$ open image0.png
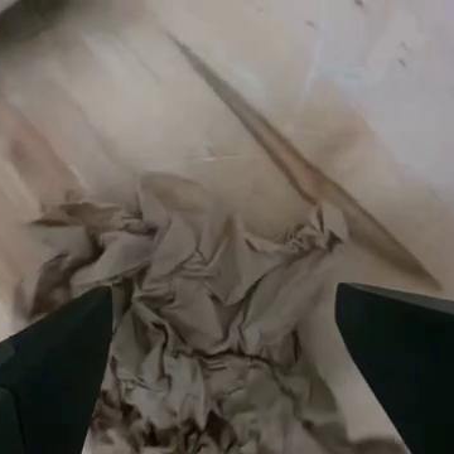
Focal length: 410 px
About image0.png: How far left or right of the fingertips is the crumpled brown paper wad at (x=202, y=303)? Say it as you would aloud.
Six millimetres to the left.

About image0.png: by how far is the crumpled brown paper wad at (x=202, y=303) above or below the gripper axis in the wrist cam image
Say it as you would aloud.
Two millimetres down.

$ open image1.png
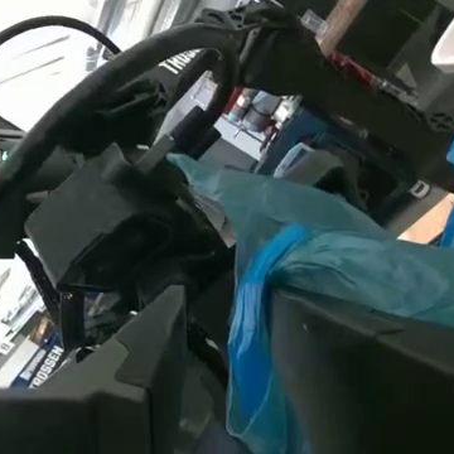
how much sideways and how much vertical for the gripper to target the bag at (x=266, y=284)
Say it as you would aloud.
Ten millimetres to the right; eight millimetres up.

